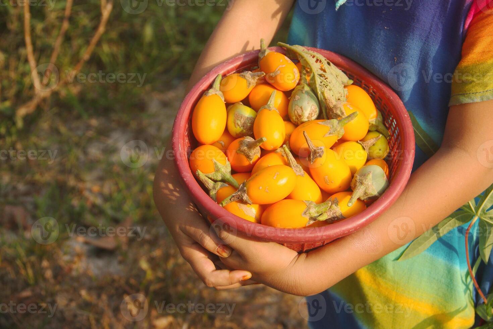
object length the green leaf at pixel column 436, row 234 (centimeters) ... 9.3
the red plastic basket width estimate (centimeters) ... 23.7
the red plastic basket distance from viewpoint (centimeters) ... 62.3
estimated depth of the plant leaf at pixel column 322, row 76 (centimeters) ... 71.2
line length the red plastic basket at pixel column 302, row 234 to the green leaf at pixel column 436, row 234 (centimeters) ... 18.5
